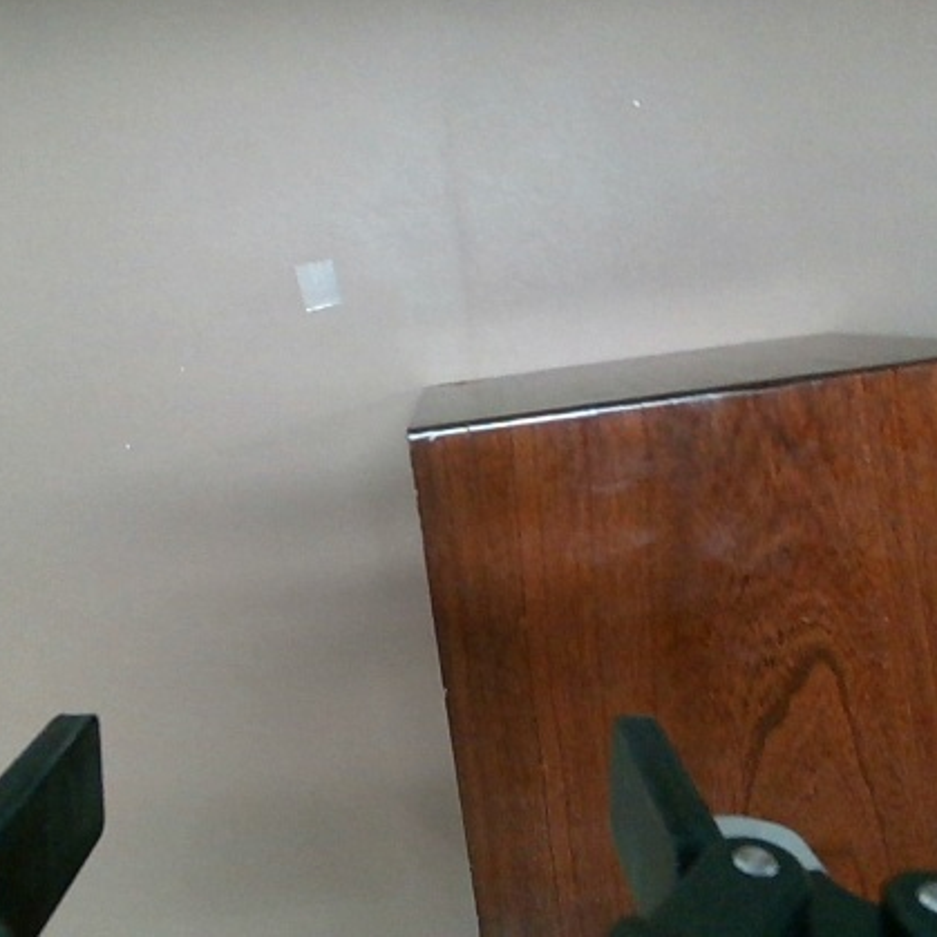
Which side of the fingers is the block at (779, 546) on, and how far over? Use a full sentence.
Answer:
Relative to the jaws, the side-to-side position of the block is 16.0 centimetres to the right.
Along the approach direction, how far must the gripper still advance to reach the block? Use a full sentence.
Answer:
The remaining forward travel before the fingers are even with the block is 18.8 centimetres.
